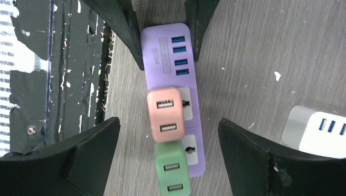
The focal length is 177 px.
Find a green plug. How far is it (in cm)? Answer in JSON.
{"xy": [173, 171], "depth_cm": 13.9}
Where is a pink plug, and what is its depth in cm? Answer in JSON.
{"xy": [165, 114], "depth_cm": 12.8}
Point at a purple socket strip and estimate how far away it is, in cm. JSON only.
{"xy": [168, 52], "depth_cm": 16.8}
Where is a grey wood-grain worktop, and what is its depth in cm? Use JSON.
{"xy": [253, 49], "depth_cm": 19.6}
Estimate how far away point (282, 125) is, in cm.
20.9
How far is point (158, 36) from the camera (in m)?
0.166
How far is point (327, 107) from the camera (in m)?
0.204
